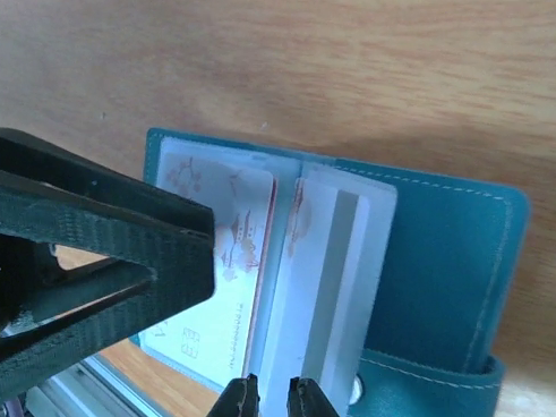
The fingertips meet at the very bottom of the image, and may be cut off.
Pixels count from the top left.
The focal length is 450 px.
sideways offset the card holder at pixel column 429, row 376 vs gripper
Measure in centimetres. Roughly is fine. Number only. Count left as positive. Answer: -4
